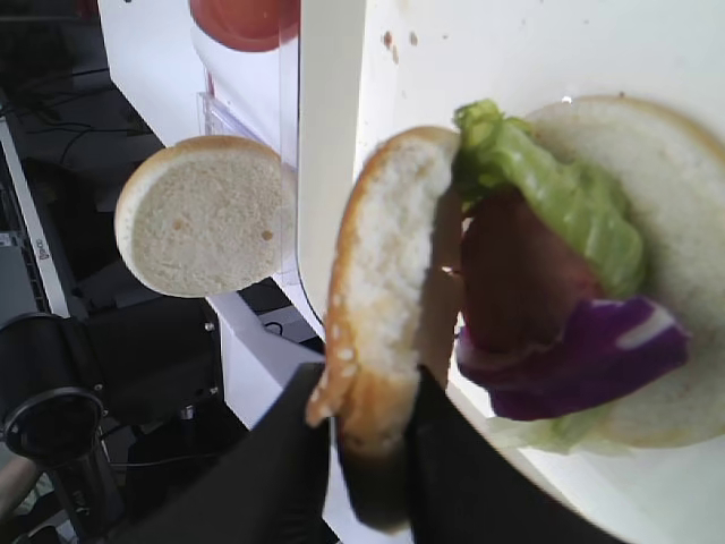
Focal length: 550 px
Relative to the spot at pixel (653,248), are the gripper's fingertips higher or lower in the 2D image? Lower
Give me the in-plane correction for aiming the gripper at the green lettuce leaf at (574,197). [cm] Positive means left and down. -4.4, -4.3
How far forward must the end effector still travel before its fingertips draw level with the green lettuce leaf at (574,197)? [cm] 1.4
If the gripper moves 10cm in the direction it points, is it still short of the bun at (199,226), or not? Yep
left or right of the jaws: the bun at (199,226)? left
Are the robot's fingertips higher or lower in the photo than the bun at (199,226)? Lower
